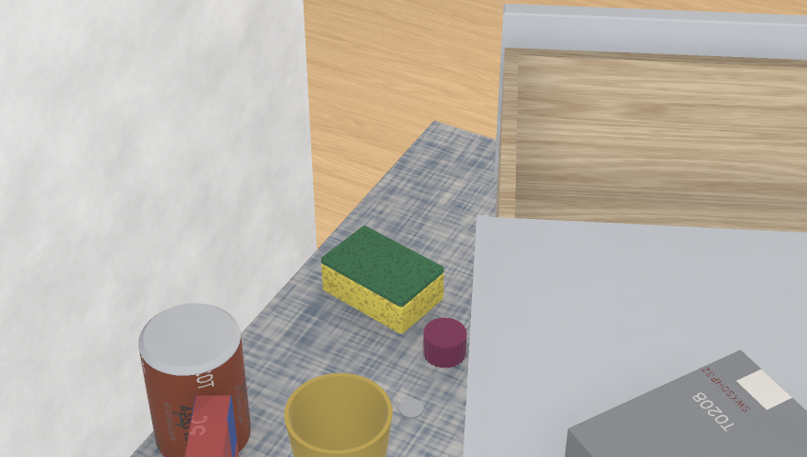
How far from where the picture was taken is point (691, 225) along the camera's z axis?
80.1 cm

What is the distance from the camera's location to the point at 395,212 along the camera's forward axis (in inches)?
48.82

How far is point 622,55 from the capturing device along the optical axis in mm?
768

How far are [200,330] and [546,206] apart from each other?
29.1cm

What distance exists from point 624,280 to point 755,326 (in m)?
0.058

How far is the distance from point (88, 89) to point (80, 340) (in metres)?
0.240

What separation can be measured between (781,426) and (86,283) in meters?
0.817

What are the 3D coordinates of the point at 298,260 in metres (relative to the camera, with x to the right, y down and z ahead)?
(-0.123, 0.037, 1.544)

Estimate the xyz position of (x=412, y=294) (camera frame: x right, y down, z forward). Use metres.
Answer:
(0.008, 0.055, 1.098)

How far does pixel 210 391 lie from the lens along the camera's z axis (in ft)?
3.112

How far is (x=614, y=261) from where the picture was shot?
0.581 metres

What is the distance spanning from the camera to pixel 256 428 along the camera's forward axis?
103.3 centimetres

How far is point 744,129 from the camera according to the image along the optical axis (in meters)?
0.790

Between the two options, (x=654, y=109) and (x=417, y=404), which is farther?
(x=417, y=404)

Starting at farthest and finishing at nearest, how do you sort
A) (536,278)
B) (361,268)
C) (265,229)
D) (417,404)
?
(265,229) > (361,268) > (417,404) > (536,278)

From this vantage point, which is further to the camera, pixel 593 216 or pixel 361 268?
pixel 361 268

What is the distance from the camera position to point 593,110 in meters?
0.789
